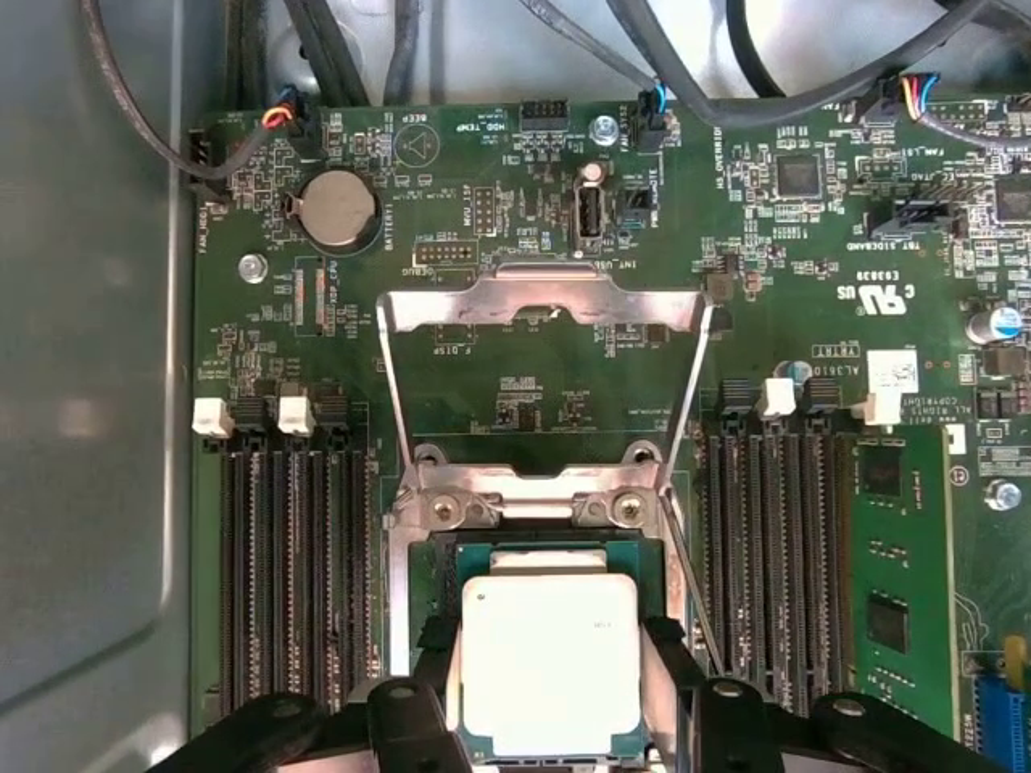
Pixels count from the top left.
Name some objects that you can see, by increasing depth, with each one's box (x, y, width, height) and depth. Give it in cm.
1. black cable: [81, 0, 188, 180], 13.4 cm
2. green motherboard: [192, 101, 839, 646], 15.6 cm
3. black cable: [607, 0, 384, 129], 15.8 cm
4. black RAM slot: [783, 433, 29, 282], 16.0 cm
5. black RAM slot: [802, 427, 29, 269], 16.0 cm
6. black RAM slot: [756, 430, 37, 277], 16.2 cm
7. black RAM slot: [702, 435, 31, 222], 16.2 cm
8. metal CPU socket bracket: [377, 262, 345, 413], 16.2 cm
9. black RAM slot: [232, 453, 19, 254], 16.2 cm
10. black RAM slot: [219, 453, 19, 264], 16.2 cm
11. black RAM slot: [741, 436, 31, 255], 16.2 cm
12. black RAM slot: [345, 451, 27, 235], 16.2 cm
13. black RAM slot: [271, 451, 21, 240], 16.2 cm
14. black RAM slot: [720, 425, 34, 253], 16.2 cm
15. black RAM slot: [288, 449, 26, 245], 16.3 cm
16. black RAM slot: [324, 453, 27, 259], 16.3 cm
17. black cable: [725, 0, 60, 98], 17.6 cm
18. black cable: [284, 0, 85, 108], 18.4 cm
19. black cable: [383, 0, 36, 106], 18.8 cm

